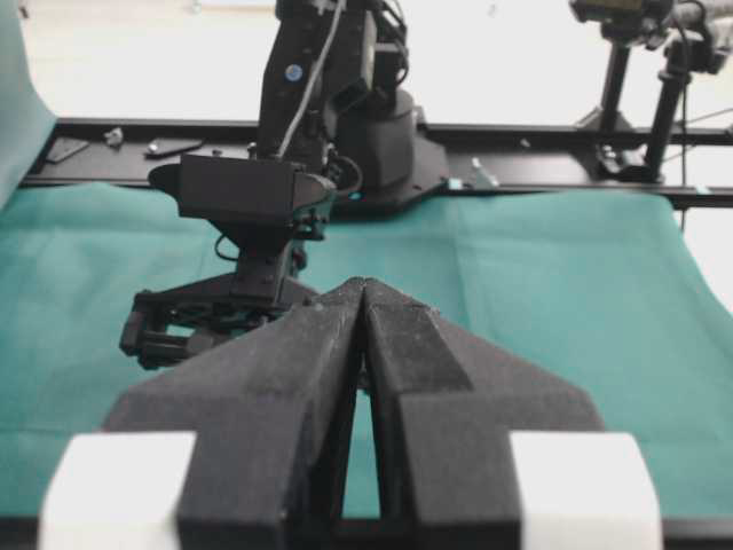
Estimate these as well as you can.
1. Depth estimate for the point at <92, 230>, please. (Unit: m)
0.638
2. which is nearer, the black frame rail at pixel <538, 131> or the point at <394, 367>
point at <394, 367>
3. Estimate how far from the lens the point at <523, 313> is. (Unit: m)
0.562
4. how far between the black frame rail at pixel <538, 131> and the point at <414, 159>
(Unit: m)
0.183
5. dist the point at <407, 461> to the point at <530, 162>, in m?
0.763
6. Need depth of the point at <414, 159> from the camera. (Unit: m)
0.719
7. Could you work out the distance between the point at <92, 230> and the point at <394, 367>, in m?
0.617
